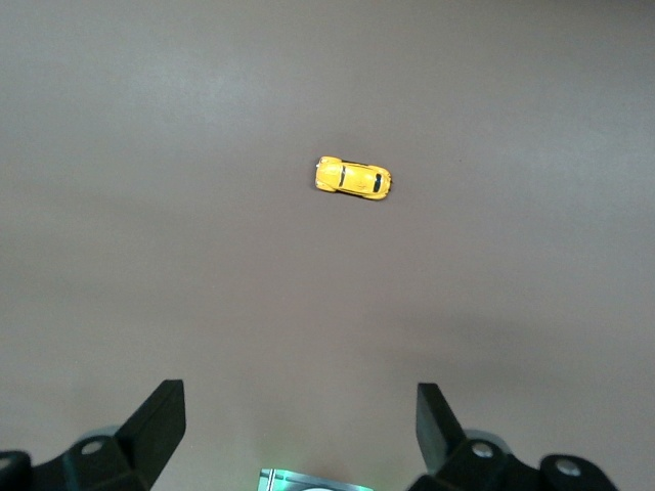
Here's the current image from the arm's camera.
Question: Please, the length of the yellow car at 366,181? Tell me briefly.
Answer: 10.6 cm.

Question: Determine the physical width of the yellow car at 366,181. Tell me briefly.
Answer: Just about 4.2 cm.

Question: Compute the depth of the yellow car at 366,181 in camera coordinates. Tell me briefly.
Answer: Roughly 54.8 cm.

